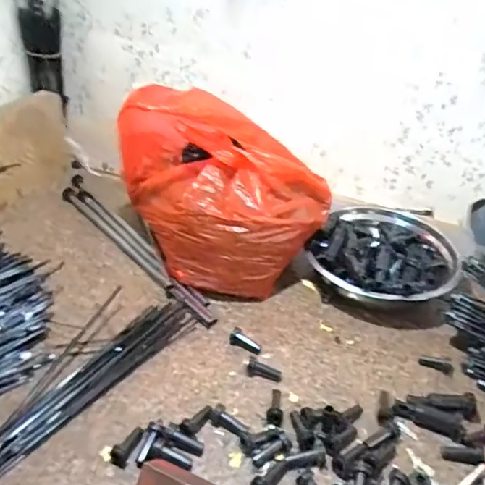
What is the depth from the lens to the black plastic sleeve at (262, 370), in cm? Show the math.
Edges: (246, 367), (281, 375)
Real size across the line of sight ≈ 4.0 cm
Apparent size = √((281 − 246)² + (375 − 367)²) = 36 px
Focal length ≈ 520 px
Distance = focal length × real size ÷ apparent size = 520 × 4.0 ÷ 36 = 57.8 cm
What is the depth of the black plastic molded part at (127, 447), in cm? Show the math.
Edges: (139, 426), (116, 465)
Real size across the line of sight ≈ 4.2 cm
Apparent size = √((139 − 116)² + (465 − 426)²) = 45 px
Distance = focal length × real size ÷ apparent size = 520 × 4.2 ÷ 45 = 48.5 cm
